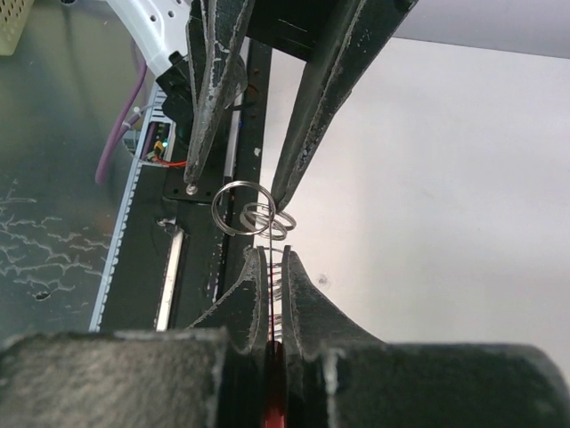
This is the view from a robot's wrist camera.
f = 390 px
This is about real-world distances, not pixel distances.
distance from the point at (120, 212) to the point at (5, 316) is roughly 15.8 cm
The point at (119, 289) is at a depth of 42.0 cm.
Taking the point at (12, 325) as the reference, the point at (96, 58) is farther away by 17.0 cm.
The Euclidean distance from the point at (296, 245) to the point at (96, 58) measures 40.8 cm.
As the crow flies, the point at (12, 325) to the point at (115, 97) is 31.6 cm.
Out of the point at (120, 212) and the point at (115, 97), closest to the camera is the point at (120, 212).
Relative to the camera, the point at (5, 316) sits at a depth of 39.5 cm.
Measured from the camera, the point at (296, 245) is 47.0 cm away.
